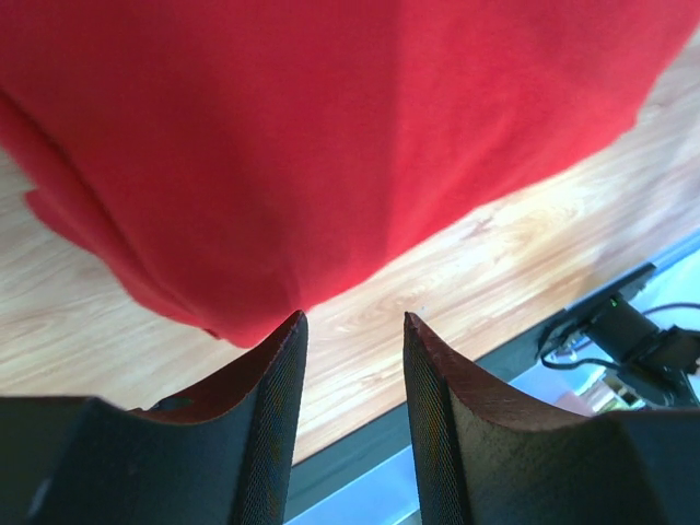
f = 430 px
> Quick sanity check: is the red cloth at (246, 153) closer than 50 millimeters to the end effector tips?
A: Yes
B: No
B
